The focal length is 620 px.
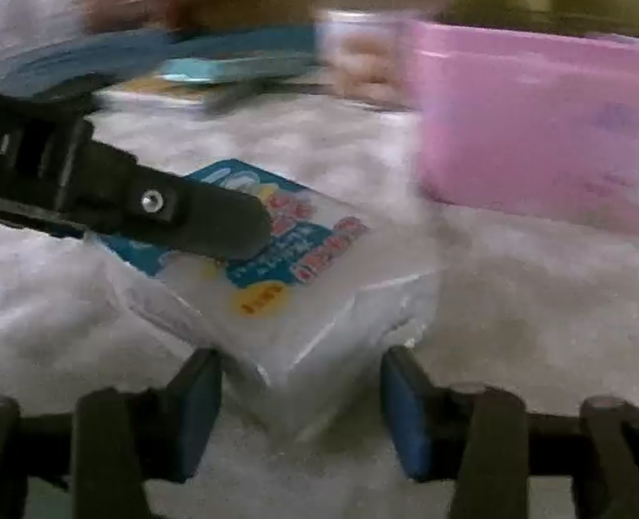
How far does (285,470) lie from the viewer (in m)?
0.14

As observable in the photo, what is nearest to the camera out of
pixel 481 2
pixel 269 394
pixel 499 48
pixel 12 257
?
pixel 269 394

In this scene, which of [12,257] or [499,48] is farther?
[12,257]

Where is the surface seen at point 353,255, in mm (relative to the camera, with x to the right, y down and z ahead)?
(7, -1, 134)

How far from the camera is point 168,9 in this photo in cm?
52.2

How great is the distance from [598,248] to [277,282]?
12.4 centimetres

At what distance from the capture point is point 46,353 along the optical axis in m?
0.18

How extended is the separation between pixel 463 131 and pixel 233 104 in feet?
0.55

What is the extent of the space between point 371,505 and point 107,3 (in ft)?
1.75

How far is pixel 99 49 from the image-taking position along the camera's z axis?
40.7cm

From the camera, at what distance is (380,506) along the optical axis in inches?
5.15

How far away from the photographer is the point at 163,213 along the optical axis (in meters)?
0.11

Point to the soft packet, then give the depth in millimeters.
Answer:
(290,279), 129 millimeters

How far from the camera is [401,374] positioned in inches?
4.40

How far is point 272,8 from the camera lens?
600 mm

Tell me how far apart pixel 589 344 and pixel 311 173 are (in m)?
0.14

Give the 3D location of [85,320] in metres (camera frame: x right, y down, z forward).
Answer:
(-0.077, 0.021, 0.193)

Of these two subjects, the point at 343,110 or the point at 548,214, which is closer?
the point at 548,214
